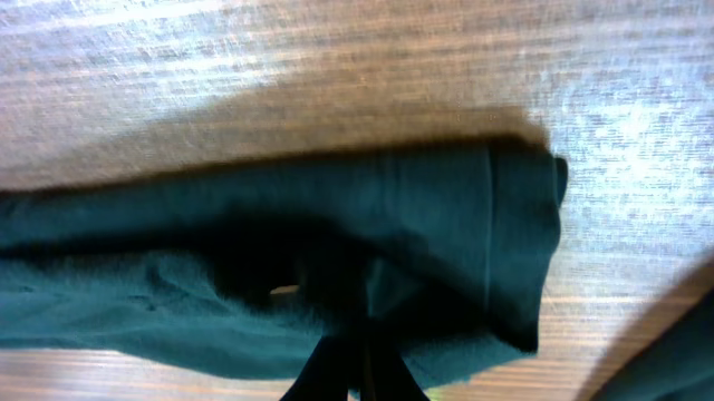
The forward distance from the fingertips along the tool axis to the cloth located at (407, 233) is 19mm.
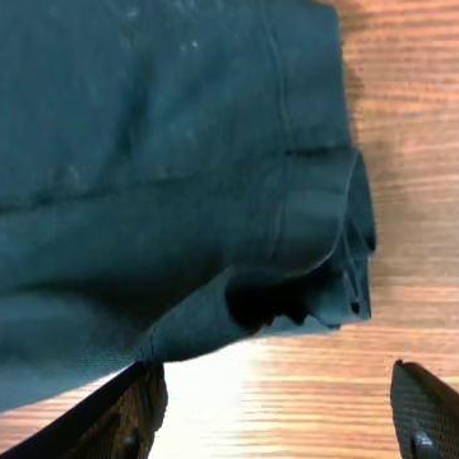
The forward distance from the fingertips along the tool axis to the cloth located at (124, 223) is 100mm.
